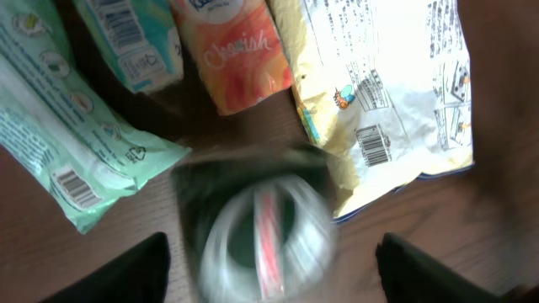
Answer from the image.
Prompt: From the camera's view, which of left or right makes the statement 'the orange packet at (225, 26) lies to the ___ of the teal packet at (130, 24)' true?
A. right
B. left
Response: A

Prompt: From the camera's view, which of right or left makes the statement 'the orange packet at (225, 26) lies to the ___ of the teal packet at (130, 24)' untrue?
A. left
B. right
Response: A

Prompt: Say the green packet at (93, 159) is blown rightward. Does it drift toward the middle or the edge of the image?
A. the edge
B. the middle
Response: B

